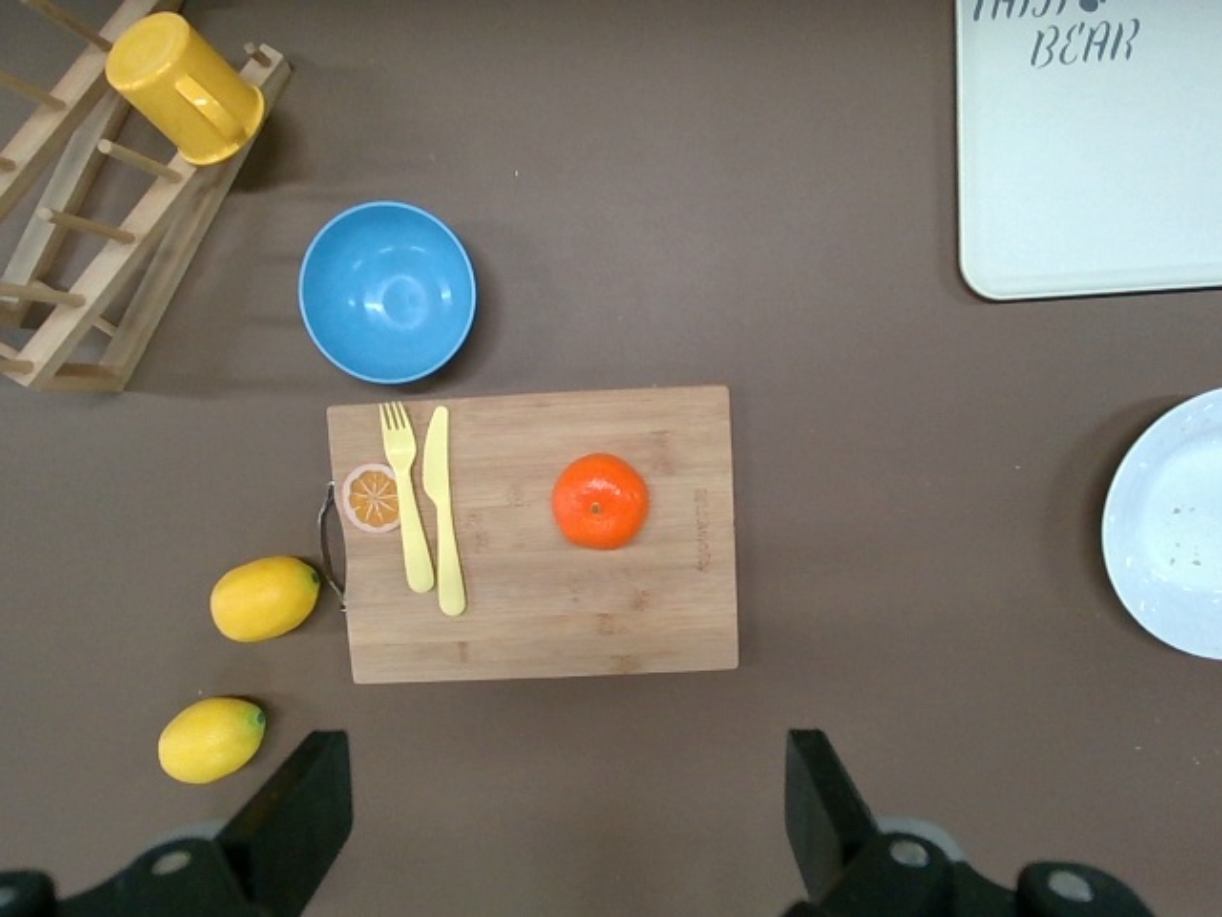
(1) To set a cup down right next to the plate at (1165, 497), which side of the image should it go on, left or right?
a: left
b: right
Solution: b
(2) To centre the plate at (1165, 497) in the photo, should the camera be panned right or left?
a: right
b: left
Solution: a
